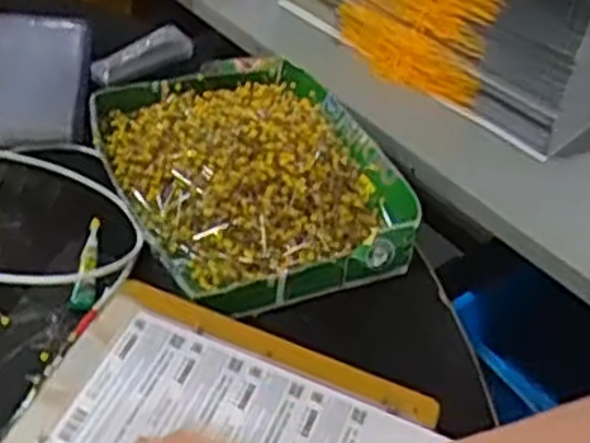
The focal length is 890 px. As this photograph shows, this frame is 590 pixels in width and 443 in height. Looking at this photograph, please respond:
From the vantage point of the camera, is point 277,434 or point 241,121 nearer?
point 277,434

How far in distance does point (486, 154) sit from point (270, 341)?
347 millimetres

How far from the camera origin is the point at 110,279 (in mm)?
639

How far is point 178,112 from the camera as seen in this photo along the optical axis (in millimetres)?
740

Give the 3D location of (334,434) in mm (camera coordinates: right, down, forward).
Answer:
(24, 128, 540)

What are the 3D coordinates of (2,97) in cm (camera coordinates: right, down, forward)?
(-25.8, -10.9, 76.5)

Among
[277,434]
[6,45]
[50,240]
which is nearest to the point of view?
[277,434]

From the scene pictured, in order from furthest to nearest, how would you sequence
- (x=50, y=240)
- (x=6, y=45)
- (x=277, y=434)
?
(x=6, y=45)
(x=50, y=240)
(x=277, y=434)

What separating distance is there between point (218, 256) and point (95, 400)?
163 millimetres

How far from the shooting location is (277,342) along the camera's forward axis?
58.0 centimetres

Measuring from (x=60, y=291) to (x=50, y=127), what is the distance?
178 millimetres

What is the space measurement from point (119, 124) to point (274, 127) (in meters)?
0.138

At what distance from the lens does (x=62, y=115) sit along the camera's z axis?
29.15 inches

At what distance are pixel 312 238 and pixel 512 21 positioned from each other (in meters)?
0.268

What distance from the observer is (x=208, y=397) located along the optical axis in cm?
54.5

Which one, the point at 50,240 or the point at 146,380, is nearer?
the point at 146,380

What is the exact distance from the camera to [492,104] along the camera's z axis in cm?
80.4

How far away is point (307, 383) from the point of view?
56.1 centimetres

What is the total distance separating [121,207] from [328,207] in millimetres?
165

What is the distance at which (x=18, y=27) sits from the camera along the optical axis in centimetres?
79.0

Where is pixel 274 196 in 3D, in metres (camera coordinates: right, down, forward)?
(-0.016, -0.019, 0.684)

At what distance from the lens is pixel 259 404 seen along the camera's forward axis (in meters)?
0.546

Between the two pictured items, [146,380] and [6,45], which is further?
[6,45]
